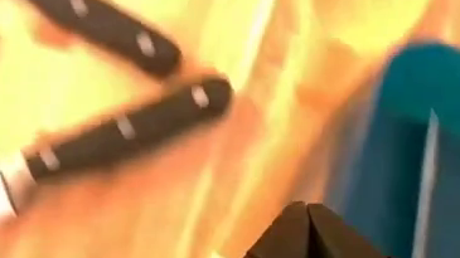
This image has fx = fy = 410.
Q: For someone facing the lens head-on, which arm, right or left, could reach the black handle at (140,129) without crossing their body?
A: Right.
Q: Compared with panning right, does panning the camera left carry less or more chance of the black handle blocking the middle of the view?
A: More.
